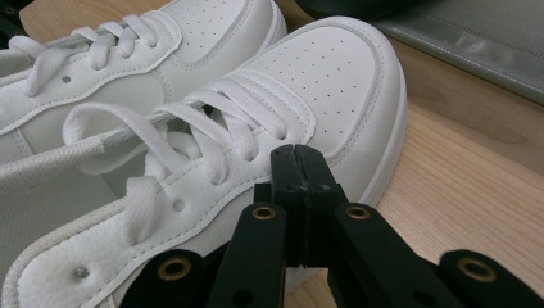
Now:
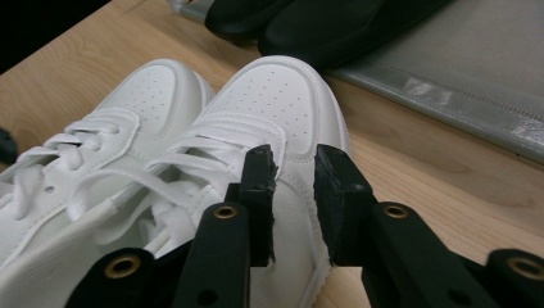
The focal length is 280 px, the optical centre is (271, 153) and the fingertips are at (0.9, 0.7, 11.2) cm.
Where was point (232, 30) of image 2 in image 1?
out of view
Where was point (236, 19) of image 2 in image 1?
out of view
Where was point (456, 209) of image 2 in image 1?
[507, 183]
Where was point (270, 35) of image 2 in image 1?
out of view
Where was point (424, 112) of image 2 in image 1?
[478, 73]
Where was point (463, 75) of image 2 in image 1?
[532, 31]
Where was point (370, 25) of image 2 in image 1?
out of view
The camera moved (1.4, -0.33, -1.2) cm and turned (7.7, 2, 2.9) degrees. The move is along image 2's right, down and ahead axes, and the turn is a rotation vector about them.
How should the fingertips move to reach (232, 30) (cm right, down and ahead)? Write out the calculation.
Same point in image 1: out of view, so can't triangulate
Depth: about 26.2 cm
Right of the camera = (x - centre x) * depth / focal length = (232 - 271) * 26.2 / 280 = -3.6 cm
Down from the camera = (y - centre y) * depth / focal length = (30 - 153) * 26.2 / 280 = -11.5 cm
From the fingertips = (right, down, depth) - fingertips = (-3.6, -11.5, 26.2) - (0.9, 0.7, 11.2) = (-4.5, -12.2, 15.0) cm
Between the fingers? no
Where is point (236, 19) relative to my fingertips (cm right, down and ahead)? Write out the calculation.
Same point in image 1: out of view, so can't triangulate
Depth: about 26.1 cm
Right of the camera = (x - centre x) * depth / focal length = (236 - 271) * 26.1 / 280 = -3.3 cm
Down from the camera = (y - centre y) * depth / focal length = (19 - 153) * 26.1 / 280 = -12.5 cm
From the fingertips = (right, down, depth) - fingertips = (-3.3, -12.5, 26.1) - (0.9, 0.7, 11.2) = (-4.2, -13.2, 14.9) cm
Between the fingers? no
